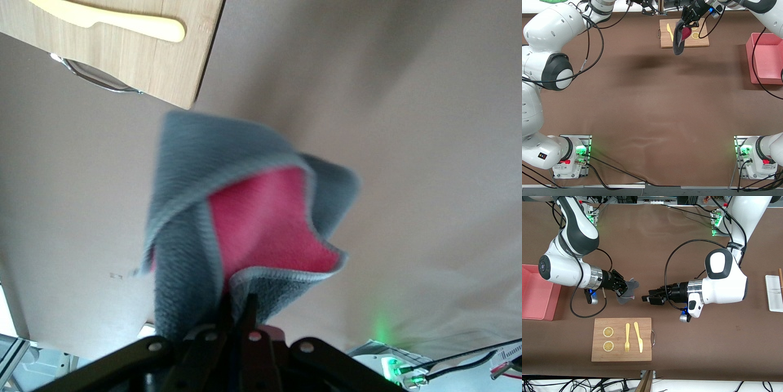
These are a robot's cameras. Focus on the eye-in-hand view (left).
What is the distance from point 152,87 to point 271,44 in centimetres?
15.3

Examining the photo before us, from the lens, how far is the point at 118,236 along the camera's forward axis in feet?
2.014

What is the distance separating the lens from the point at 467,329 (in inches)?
27.35

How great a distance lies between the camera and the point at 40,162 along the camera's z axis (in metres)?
0.503

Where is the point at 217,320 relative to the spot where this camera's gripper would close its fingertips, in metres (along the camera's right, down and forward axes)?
(-0.008, -0.007, -0.030)

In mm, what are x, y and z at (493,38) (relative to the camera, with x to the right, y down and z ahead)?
(232, -160, 315)

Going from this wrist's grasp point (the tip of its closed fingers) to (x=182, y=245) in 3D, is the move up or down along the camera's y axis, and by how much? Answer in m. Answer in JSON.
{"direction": "up", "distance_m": 0.032}

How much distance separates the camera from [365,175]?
448 millimetres

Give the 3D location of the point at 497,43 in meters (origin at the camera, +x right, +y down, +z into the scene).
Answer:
(0.238, -0.156, 0.318)

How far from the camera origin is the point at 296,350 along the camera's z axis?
110 mm

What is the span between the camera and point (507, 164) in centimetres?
40.9

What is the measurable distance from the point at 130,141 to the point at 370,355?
0.796 meters

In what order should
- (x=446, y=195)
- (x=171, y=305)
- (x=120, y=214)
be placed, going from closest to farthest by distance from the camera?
(x=171, y=305) < (x=446, y=195) < (x=120, y=214)

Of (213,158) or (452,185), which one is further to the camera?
(452,185)

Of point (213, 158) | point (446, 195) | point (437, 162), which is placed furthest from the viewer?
point (446, 195)

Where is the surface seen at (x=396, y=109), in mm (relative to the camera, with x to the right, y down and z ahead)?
(160, -105, 378)

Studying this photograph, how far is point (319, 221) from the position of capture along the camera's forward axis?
23.0 centimetres

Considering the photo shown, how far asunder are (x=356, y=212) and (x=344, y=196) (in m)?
0.267

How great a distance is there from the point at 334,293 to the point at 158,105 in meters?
0.492

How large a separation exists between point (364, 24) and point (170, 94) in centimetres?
23.4

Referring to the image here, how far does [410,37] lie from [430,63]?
0.038 meters

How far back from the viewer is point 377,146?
41.5 cm

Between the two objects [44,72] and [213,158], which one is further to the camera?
[44,72]

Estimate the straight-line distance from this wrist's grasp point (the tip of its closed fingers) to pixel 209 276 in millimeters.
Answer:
27

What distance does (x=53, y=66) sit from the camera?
390 mm

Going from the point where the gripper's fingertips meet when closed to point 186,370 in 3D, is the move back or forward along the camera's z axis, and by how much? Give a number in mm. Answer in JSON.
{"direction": "back", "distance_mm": 71}
